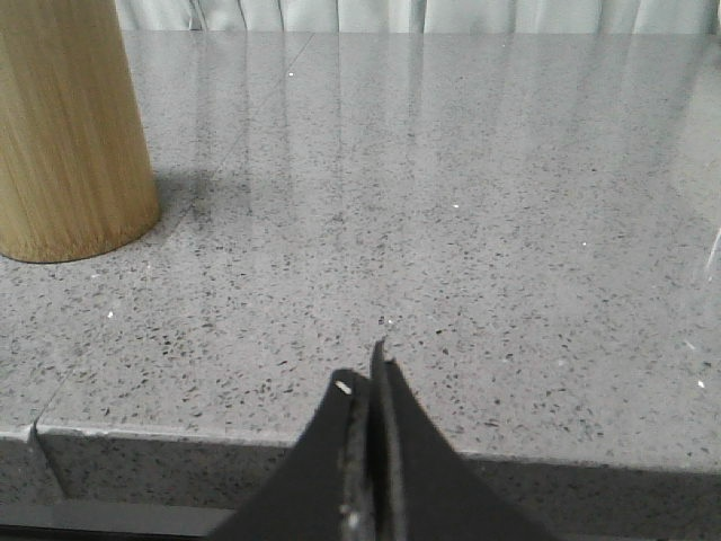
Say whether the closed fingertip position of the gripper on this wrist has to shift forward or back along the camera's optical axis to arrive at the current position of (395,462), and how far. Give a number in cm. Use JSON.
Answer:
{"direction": "back", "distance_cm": 3.8}

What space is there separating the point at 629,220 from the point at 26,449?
0.29m

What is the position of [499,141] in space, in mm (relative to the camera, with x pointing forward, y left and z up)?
(392, -101, 82)

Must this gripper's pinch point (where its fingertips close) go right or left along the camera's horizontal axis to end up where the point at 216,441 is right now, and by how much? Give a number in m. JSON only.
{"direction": "left", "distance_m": 0.048}

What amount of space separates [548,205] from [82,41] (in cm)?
24.1

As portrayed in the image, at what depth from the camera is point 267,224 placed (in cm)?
29.5

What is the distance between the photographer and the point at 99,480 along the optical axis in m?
0.19

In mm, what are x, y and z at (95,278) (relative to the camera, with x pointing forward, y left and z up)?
(253, 119, -10)

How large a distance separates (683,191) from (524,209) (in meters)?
0.10

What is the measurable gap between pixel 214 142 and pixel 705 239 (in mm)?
308

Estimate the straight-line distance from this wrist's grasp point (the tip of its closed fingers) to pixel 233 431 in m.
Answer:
0.08

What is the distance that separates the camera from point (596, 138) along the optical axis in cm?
39.7

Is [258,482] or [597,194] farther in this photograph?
[597,194]

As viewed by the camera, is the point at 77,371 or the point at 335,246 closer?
the point at 77,371

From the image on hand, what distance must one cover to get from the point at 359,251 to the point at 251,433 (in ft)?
0.38

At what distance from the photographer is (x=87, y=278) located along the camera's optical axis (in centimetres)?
25.3

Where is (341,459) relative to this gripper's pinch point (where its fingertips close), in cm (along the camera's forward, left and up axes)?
(-3.7, 0.5, 0.3)

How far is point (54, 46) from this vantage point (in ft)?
0.73

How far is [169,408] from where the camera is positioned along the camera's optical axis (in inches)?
7.42

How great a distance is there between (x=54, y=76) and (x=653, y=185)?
1.040 ft

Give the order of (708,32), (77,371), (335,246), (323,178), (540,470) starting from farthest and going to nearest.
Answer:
1. (708,32)
2. (323,178)
3. (335,246)
4. (77,371)
5. (540,470)

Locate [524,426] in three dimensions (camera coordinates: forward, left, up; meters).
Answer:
(0.181, -0.054, -0.055)

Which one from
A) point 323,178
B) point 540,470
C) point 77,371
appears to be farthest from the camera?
point 323,178

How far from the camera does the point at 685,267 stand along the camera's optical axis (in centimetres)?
25.8

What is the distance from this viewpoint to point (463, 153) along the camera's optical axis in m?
0.38

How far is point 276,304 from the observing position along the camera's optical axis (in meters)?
0.24

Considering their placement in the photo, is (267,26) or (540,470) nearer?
(540,470)
